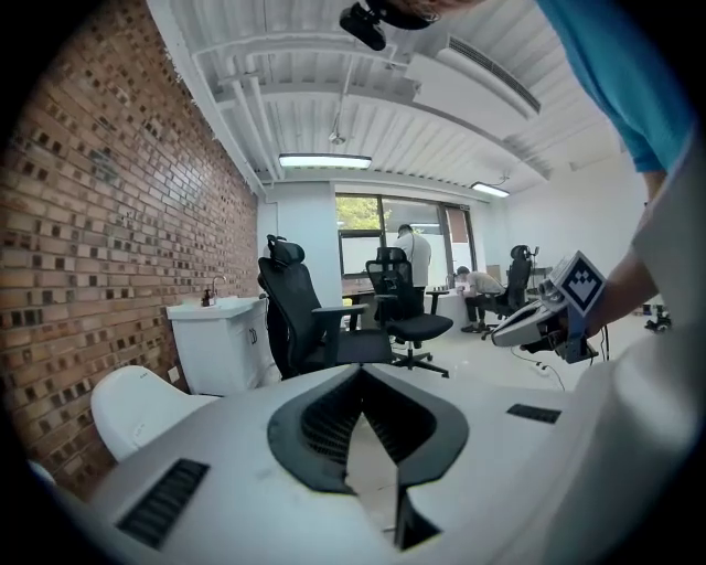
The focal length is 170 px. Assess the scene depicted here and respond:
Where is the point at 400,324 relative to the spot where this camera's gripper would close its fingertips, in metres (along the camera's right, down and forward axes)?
(0.345, 0.310, 1.146)

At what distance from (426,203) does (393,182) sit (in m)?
1.096

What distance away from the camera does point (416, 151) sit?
2.277 meters

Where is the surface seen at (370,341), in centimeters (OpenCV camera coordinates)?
(8.7, 38.4, 97.8)

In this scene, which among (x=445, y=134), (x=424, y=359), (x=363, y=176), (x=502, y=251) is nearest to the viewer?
(x=424, y=359)

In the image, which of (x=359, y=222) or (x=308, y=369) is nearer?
(x=308, y=369)

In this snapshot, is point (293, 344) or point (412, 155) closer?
point (293, 344)

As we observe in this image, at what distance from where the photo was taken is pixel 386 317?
1.426 metres

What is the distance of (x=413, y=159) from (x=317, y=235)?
2.167 m

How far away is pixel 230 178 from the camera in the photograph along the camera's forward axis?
4.999ft

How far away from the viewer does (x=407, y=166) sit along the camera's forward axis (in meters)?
2.683

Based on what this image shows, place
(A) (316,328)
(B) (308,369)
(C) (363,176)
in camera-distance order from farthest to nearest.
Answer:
(C) (363,176) → (A) (316,328) → (B) (308,369)

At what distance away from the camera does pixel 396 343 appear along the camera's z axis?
2023 millimetres

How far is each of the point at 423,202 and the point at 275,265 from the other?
3.665 m

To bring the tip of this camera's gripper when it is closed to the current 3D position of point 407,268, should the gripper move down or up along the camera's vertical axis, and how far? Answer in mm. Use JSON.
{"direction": "up", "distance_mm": 158}

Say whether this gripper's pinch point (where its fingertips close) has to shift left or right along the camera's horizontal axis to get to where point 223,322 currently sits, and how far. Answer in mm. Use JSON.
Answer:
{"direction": "left", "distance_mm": 802}

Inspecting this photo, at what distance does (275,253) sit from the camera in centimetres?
88.9

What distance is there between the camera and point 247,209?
2129mm

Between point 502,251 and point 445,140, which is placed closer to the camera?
point 445,140

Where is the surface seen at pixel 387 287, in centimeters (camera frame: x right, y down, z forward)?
(29.9, 8.2, 154.4)

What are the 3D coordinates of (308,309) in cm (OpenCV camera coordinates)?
(-30.0, 19.5, 102.3)

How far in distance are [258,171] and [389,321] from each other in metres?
3.186

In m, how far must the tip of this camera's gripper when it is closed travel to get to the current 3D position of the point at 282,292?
0.847

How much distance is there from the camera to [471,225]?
368.3 centimetres

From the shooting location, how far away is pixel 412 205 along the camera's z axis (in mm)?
3437

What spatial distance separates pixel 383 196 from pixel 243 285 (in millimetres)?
3056

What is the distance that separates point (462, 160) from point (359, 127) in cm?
198.9
